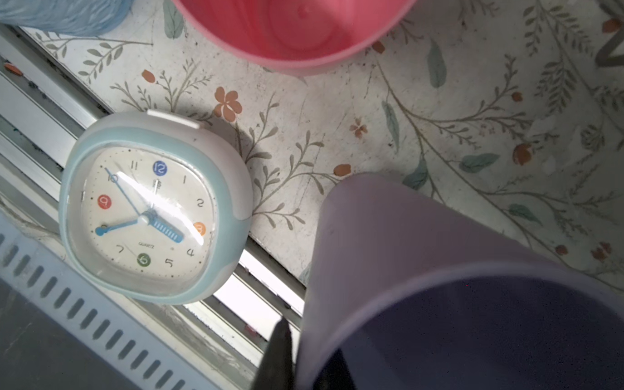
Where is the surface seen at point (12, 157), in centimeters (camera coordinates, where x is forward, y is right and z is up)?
(18.9, -19.3, 2.3)

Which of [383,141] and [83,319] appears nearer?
[383,141]

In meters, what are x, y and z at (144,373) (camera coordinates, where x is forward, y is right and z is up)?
(0.226, -0.119, -0.118)

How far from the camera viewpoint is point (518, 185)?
0.631 ft

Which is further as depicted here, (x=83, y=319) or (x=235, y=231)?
(x=83, y=319)

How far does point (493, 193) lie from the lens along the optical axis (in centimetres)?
19.3

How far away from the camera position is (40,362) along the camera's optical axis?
0.224 meters

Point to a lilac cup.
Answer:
(426,256)

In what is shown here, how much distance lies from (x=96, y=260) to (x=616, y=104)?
310mm

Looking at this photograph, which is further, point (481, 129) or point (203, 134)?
point (481, 129)

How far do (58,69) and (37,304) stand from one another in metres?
0.150

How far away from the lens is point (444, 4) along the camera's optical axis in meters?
0.165

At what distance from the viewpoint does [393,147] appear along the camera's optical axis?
0.610ft

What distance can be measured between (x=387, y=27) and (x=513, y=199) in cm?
16.5

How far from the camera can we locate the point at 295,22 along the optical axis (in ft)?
0.546

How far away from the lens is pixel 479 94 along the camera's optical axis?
0.584 ft

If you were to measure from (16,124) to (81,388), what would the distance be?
0.179 metres

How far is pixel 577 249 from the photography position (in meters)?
0.203
